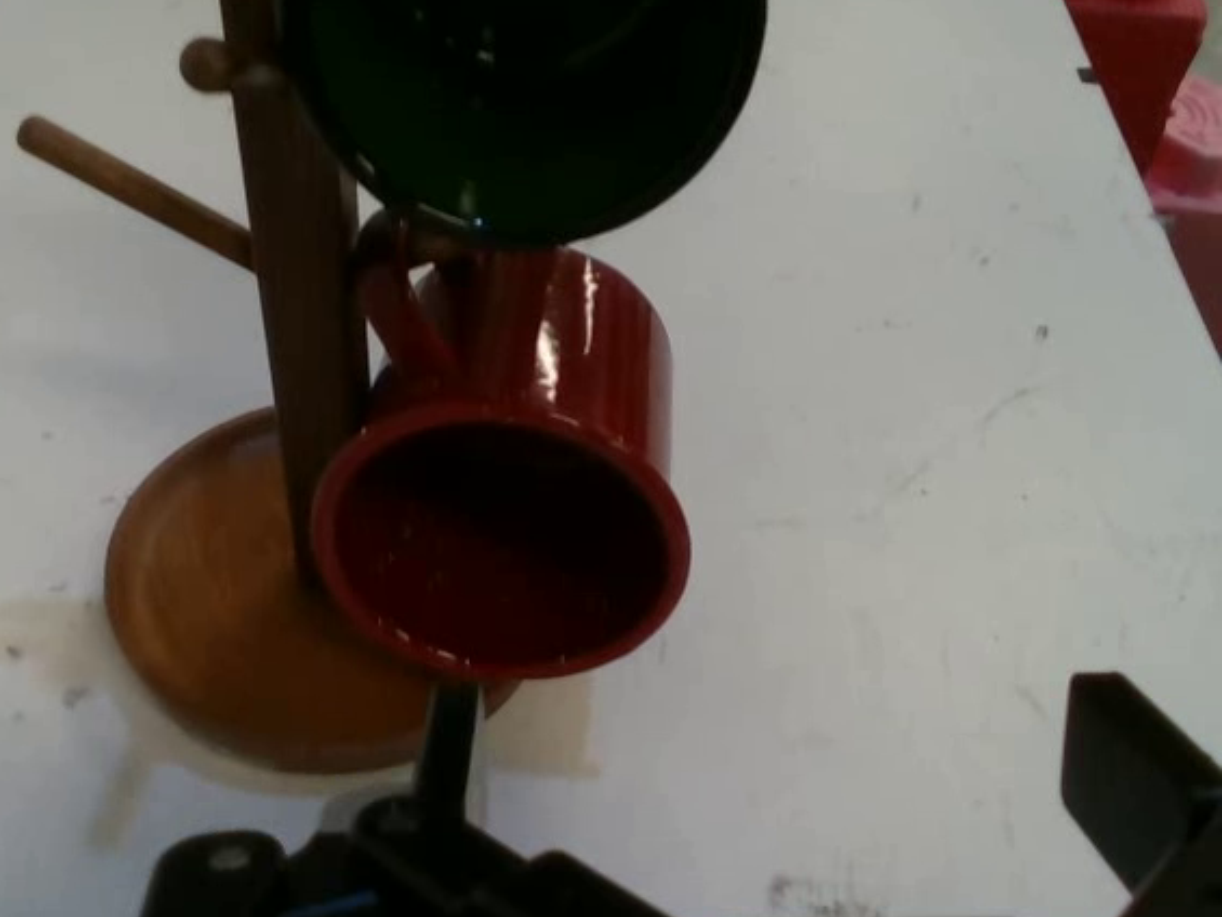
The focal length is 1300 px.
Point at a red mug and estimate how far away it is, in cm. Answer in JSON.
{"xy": [498, 533], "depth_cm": 41.0}
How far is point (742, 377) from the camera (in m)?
0.52
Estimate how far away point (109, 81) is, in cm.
65.9
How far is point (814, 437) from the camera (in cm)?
50.0
